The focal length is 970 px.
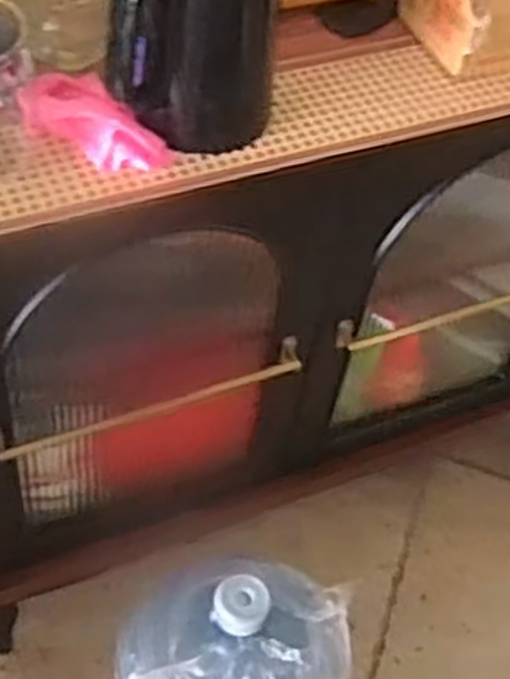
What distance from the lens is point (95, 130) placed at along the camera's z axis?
81.1cm

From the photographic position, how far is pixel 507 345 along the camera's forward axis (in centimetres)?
143.1

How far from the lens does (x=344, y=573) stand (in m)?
1.495

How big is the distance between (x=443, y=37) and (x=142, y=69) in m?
0.306

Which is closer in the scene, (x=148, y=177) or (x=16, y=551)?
(x=148, y=177)

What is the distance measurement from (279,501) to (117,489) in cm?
32.3

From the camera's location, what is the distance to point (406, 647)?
1439mm

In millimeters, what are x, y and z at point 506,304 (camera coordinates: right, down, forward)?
(354, -48, 1406)

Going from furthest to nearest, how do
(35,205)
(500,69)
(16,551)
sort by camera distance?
(16,551) > (500,69) > (35,205)

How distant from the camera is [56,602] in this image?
1.337 metres

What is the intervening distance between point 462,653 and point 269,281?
72.1cm

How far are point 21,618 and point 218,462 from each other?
370 millimetres

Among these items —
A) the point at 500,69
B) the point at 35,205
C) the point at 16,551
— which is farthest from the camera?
the point at 16,551

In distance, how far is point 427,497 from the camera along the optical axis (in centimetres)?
152.8

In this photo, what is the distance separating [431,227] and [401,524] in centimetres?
49.9

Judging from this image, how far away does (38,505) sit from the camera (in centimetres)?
118.3

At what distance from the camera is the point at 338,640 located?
1042 millimetres

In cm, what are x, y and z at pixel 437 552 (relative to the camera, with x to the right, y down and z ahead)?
(28.0, 33.1, 150.3)

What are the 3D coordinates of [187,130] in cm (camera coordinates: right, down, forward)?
(-5.9, -18.0, 84.9)

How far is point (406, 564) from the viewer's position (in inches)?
58.88

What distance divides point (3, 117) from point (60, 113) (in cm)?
5.1

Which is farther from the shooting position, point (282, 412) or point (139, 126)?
point (282, 412)
